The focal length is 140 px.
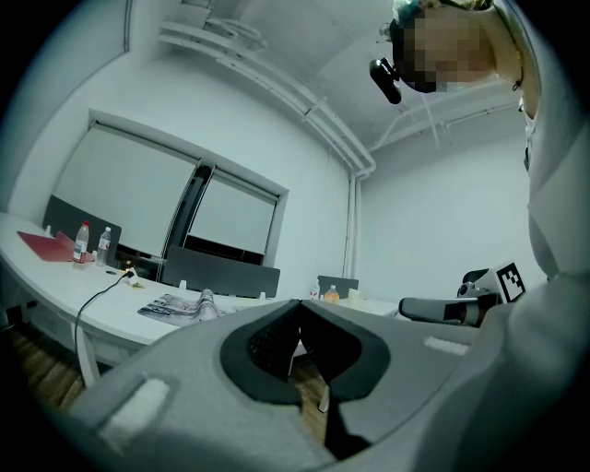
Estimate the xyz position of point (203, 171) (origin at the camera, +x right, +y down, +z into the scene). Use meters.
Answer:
(-0.832, -0.565, 1.054)

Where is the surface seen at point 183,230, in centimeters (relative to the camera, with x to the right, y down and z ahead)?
(-89.0, -2.3, 93.3)

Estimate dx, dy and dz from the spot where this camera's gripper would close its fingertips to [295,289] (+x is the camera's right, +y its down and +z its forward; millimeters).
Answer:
(-13, 479, 1153)

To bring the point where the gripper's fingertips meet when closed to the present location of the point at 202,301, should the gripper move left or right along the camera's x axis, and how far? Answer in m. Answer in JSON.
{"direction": "left", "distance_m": 0.416}

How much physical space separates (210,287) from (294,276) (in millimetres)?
730

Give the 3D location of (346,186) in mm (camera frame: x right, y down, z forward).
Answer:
(796, -751, 2081)

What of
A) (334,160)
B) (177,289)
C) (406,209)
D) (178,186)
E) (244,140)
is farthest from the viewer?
(334,160)

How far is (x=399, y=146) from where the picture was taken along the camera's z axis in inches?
75.74

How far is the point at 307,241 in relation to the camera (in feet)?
4.687

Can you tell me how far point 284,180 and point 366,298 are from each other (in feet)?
5.815

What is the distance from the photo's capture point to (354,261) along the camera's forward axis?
6.043 feet

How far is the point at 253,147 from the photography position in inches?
45.22

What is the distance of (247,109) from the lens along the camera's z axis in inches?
44.68

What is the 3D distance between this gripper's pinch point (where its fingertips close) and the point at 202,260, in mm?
895

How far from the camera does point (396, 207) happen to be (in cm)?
174.5

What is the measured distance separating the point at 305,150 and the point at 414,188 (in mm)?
1636

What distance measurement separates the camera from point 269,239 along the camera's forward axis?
1.357 metres

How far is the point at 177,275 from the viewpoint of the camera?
67.2 cm

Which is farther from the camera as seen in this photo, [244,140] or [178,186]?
[244,140]

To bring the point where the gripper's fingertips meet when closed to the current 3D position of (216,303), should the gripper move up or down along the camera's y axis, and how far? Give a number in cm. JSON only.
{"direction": "down", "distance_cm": 32.8}

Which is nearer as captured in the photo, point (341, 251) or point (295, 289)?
point (295, 289)

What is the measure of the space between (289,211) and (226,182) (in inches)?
25.84

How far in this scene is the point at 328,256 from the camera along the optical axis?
5.341ft

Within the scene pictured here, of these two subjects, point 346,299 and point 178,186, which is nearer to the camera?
point 178,186

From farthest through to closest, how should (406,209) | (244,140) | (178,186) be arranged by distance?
(406,209), (244,140), (178,186)

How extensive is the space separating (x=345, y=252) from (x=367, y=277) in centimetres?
47.3

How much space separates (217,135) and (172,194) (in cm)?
59.9
